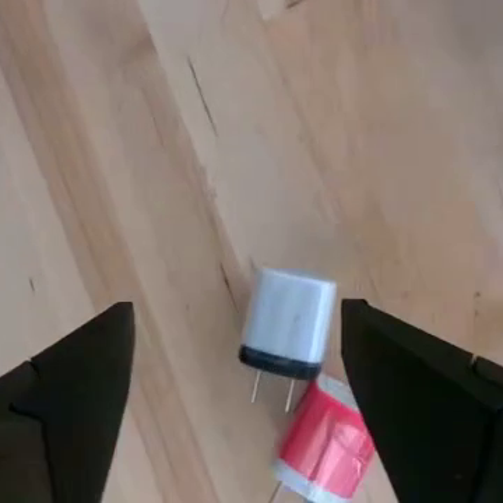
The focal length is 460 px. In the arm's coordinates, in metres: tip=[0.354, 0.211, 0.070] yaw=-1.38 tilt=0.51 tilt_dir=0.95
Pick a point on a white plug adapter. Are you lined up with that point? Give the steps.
White plug adapter: at (288, 324)
Where the gripper would land: (291, 300)
Offset right in the picture: about -0.001 m
Offset up in the picture: about -0.009 m
Picture right, in the arm's axes = (cos(yaw), sin(yaw)) = (cos(-1.38), sin(-1.38)) = (0.190, -0.982)
Picture up, in the arm's axes = (-sin(yaw), cos(yaw)) = (0.982, 0.190)
Move = offset right * picture right + offset up * picture up = -0.001 * (0.190, -0.982) + (-0.009) * (0.982, 0.190) = (-0.009, -0.001) m
Goal = tip + move = (0.354, 0.211) + (-0.009, -0.001) = (0.345, 0.210) m
Distance to move = sqrt((-0.009)^2 + (-0.001)^2) = 0.009 m
Lined up (within 0.02 m)? 0.009 < 0.02, so yes
